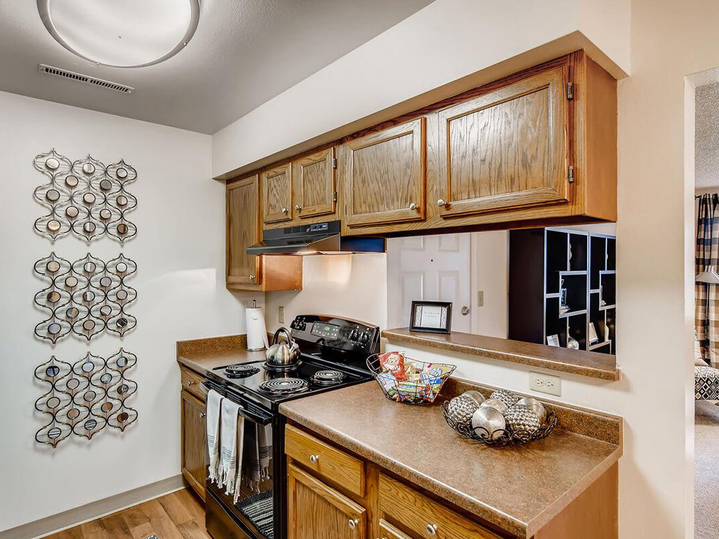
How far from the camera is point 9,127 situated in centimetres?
224

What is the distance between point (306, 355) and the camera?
254cm

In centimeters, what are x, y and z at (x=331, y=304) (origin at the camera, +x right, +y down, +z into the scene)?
(-17, 21, 254)

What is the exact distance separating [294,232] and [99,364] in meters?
1.46

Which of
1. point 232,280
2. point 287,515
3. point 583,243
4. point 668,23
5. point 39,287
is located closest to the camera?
point 668,23

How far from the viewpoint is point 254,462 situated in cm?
189

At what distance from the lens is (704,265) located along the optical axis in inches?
193

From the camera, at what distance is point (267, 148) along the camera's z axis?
235 cm

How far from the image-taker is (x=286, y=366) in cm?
231

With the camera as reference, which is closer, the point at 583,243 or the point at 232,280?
the point at 232,280

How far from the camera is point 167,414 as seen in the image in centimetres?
278

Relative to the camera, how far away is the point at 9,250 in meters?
2.24

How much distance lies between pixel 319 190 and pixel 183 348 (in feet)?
5.02

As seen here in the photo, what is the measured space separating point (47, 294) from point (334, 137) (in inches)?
72.5

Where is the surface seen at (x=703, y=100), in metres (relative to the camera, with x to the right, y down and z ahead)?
(1.95, -0.96, 2.40)

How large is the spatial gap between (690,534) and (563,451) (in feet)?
1.44

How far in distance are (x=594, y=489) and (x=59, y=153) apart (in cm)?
297

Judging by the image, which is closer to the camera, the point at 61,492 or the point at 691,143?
the point at 691,143

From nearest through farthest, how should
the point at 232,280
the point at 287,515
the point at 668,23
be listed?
1. the point at 668,23
2. the point at 287,515
3. the point at 232,280

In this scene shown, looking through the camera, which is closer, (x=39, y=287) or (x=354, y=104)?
(x=354, y=104)

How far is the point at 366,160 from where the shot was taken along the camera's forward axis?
6.09 feet

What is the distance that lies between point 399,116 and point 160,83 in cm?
127

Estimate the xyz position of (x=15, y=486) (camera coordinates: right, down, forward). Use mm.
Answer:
(-1874, 1178, 2257)
